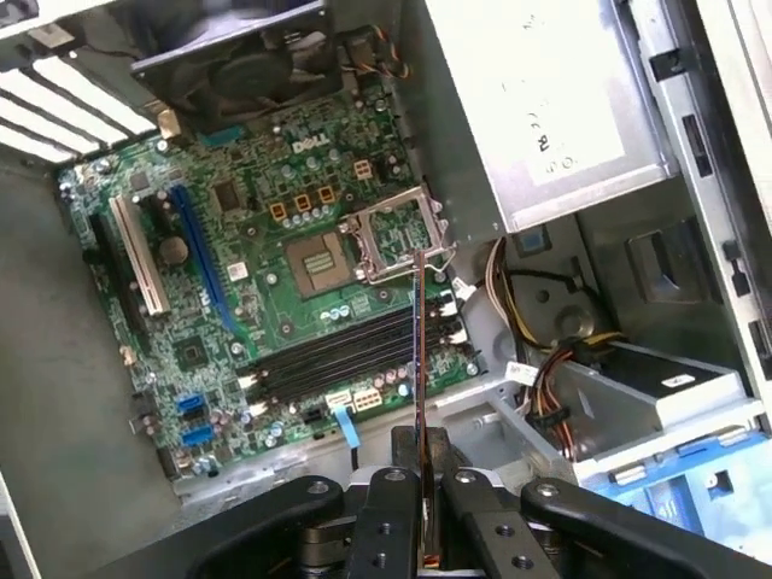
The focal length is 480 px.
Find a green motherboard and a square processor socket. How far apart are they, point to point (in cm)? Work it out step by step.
Green motherboard: at (237, 211), depth ≈ 34.4 cm
Square processor socket: at (317, 258), depth ≈ 34.5 cm
Offset in the image plane ≈ 6.7 cm
Depth offset = 34.5 - 34.4 = 0.1 cm
Straight-line distance = √(offset in the image plane² + depth offset²) = √(6.7² + 0.1²) = 6.7 cm
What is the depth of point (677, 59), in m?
0.197
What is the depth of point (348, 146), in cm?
34.4
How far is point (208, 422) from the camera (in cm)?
34.7
